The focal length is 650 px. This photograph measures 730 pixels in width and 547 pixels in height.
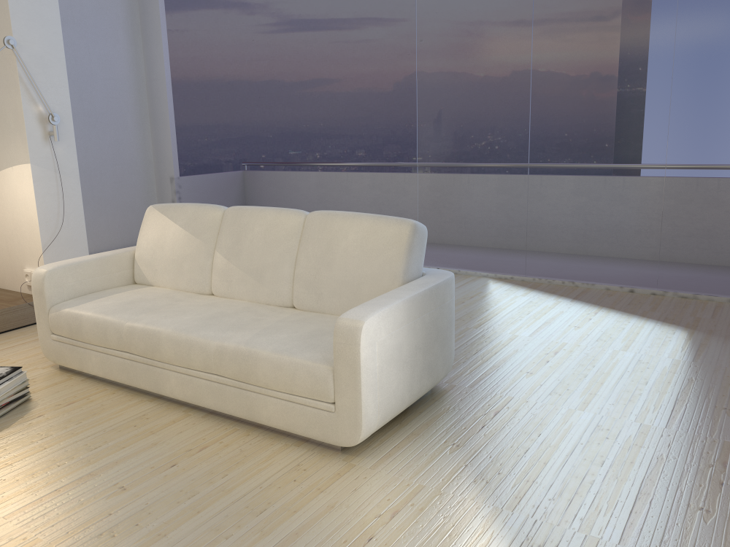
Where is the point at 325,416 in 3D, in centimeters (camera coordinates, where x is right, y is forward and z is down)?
(-15, 255, 56)

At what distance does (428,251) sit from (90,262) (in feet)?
9.78

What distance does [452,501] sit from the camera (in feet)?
7.27

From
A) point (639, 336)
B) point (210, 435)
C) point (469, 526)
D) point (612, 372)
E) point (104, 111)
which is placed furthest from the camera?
point (104, 111)

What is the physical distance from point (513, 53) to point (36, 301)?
3789mm

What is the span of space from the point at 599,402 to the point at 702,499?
0.80m

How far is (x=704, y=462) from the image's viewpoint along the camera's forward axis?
2.43 meters

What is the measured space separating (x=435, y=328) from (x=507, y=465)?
705 millimetres

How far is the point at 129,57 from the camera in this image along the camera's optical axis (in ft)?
23.1

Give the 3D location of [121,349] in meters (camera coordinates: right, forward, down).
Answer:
(-1.21, 3.20, 0.38)

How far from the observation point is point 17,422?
9.57 ft

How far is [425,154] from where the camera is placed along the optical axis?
5.59 meters

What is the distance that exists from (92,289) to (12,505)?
1.65 m

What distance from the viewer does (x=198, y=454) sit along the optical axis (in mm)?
2583

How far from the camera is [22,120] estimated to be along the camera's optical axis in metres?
4.25

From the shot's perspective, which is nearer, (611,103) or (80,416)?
(80,416)

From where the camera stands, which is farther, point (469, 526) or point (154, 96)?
point (154, 96)

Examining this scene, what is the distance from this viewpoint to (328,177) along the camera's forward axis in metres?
7.54

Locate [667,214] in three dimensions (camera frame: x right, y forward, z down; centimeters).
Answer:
(217, 465, -42)

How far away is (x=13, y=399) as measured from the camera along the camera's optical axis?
121 inches

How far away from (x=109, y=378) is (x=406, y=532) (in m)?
1.93

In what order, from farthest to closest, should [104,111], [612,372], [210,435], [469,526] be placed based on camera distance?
[104,111] > [612,372] > [210,435] > [469,526]

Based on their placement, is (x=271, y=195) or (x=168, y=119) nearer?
(x=168, y=119)
